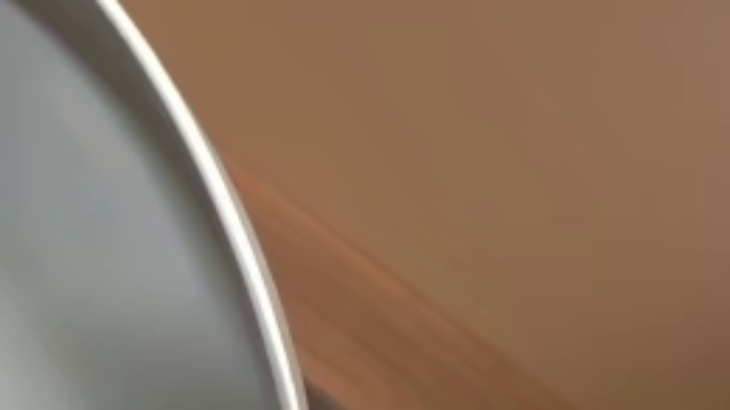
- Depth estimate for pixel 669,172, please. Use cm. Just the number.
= 66.0
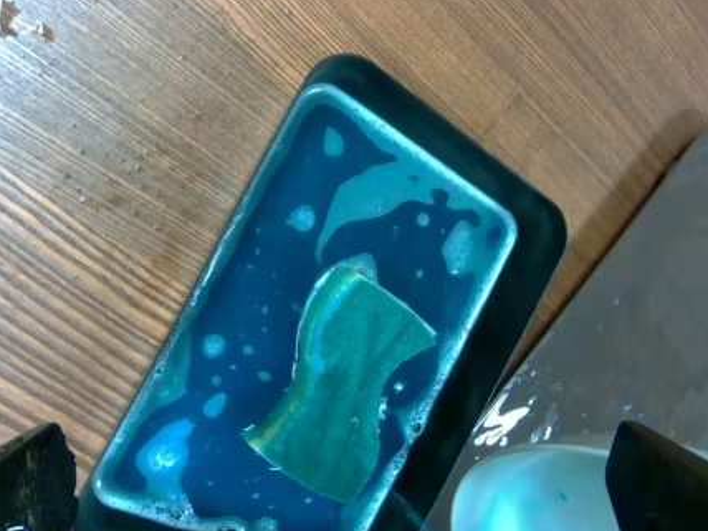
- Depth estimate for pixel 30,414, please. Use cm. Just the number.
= 25.8
